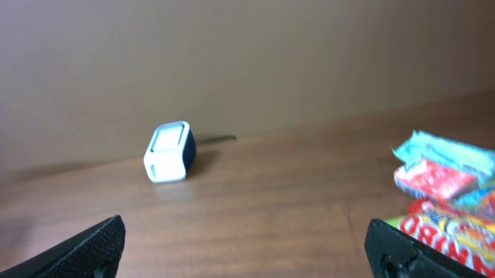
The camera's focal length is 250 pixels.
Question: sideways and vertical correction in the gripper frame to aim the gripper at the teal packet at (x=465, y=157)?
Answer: 299mm to the right and 95mm down

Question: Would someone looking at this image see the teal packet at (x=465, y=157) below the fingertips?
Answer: no

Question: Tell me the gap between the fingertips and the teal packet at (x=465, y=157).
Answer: 388mm

